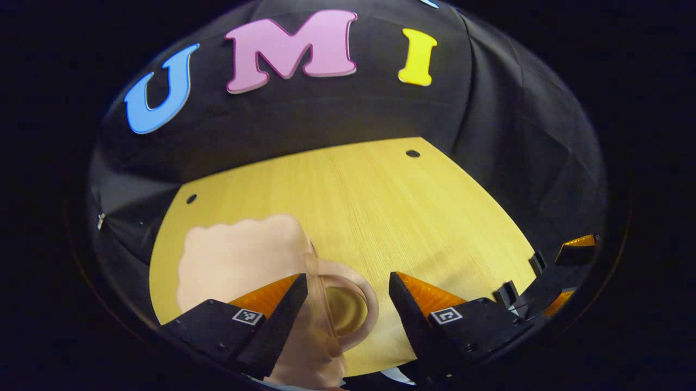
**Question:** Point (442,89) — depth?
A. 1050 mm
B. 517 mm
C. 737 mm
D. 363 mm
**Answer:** D.

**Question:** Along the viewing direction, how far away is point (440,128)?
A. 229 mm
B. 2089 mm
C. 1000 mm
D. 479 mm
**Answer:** D.

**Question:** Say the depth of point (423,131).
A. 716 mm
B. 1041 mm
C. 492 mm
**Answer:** C.

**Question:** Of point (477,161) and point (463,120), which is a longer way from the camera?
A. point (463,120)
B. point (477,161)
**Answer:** B.

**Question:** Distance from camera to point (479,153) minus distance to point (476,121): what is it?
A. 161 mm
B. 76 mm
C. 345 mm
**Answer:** B.

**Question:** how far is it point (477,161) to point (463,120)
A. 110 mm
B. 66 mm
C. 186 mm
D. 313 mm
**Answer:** C.

